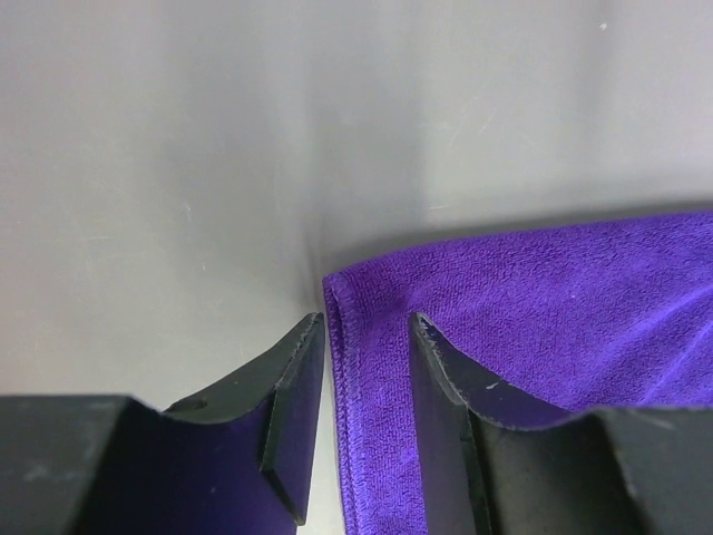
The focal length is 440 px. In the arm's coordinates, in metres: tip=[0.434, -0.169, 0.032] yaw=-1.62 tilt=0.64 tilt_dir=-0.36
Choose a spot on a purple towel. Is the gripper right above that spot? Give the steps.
Purple towel: at (591, 314)
Spot straight below the gripper: (362, 318)
Error right in the image ~ 0.093 m
Error up in the image ~ -0.007 m
Image right, in the arm's axes = (cos(yaw), sin(yaw)) = (cos(-1.62), sin(-1.62)) = (-0.049, -0.999)
Image up, in the arm's axes = (-sin(yaw), cos(yaw)) = (0.999, -0.049)
Move = error right * image right + error up * image up = 0.093 * (-0.049, -0.999) + (-0.007) * (0.999, -0.049) = (-0.012, -0.093) m
Target = tip + move = (0.434, -0.169) + (-0.012, -0.093) = (0.422, -0.262) m
Length of the move = sqrt((-0.012)**2 + (-0.093)**2) = 0.094 m
Lined up (within 0.02 m)? 0.094 >= 0.02, so no
